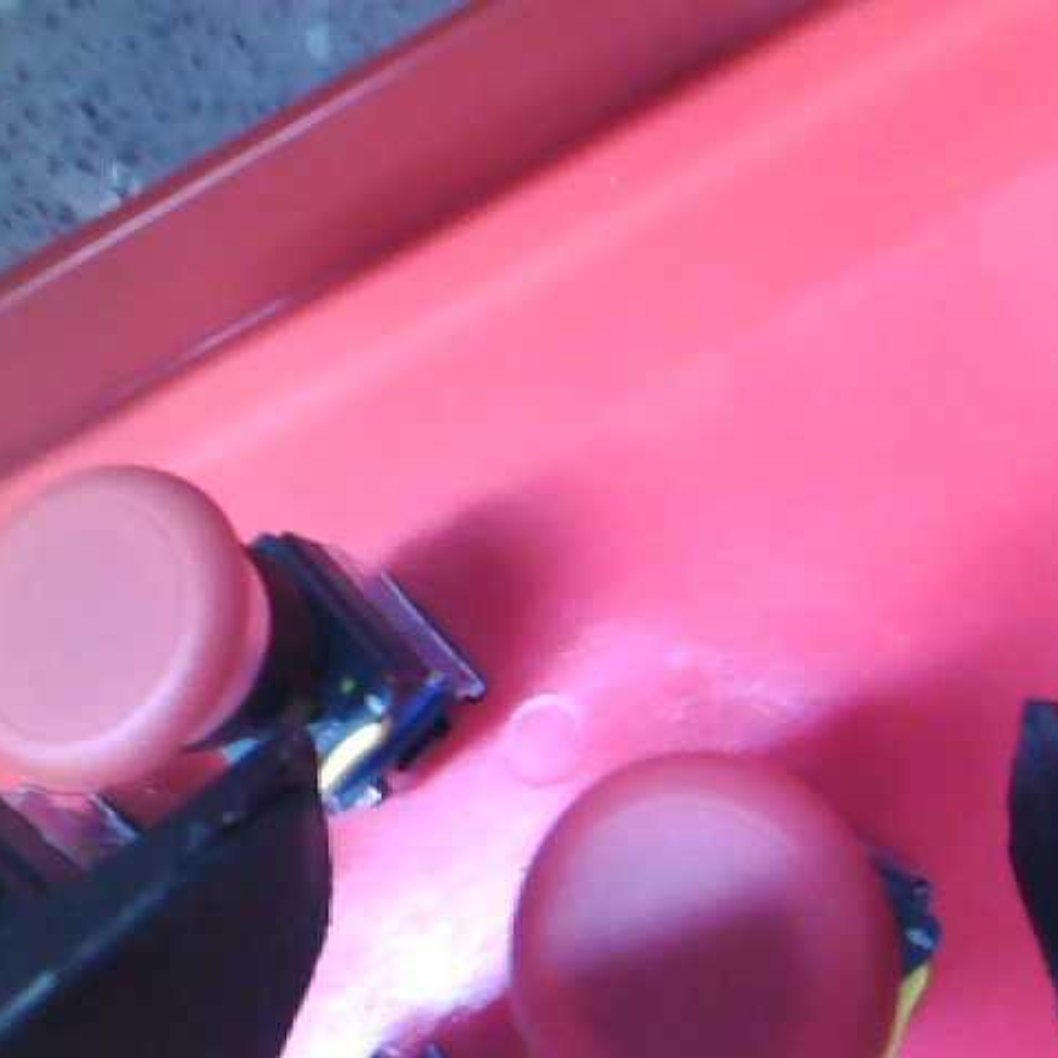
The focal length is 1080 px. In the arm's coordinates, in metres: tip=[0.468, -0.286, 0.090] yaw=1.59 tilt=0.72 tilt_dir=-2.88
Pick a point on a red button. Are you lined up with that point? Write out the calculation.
Red button: pixel (699, 904)
Where the gripper would land if lowered vertically: (684, 802)
Error right in the picture ≈ 0.003 m
Error up in the picture ≈ -0.010 m
Picture right, in the arm's axes = (cos(yaw), sin(yaw)) = (cos(1.59), sin(1.59)) = (-0.019, 1.000)
Picture up, in the arm's axes = (-sin(yaw), cos(yaw)) = (-1.000, -0.019)
Move = error right · picture right + error up · picture up = 0.003 · (-0.019, 1.000) + (-0.010) · (-1.000, -0.019) = (0.010, 0.003) m
New position = tip + move = (0.468, -0.286) + (0.010, 0.003) = (0.478, -0.283) m
Length of the move = √(0.010² + 0.003²) = 0.010 m
Lined up (within 0.02 m)? 0.010 < 0.02, so yes
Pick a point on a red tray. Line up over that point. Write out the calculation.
Red tray: pixel (884, 375)
Where the gripper would land if lowered vertically: (684, 802)
Error right in the picture ≈ 0.024 m
Error up in the picture ≈ 0.076 m
Picture right, in the arm's axes = (cos(yaw), sin(yaw)) = (cos(1.59), sin(1.59)) = (-0.019, 1.000)
Picture up, in the arm's axes = (-sin(yaw), cos(yaw)) = (-1.000, -0.019)
Move = error right · picture right + error up · picture up = 0.024 · (-0.019, 1.000) + 0.076 · (-1.000, -0.019) = (-0.076, 0.023) m
New position = tip + move = (0.468, -0.286) + (-0.076, 0.023) = (0.392, -0.263) m
Length of the move = √((-0.076)² + 0.023²) = 0.079 m
Lined up before the move (within 0.02 m)? 0.079 ≥ 0.02, so no
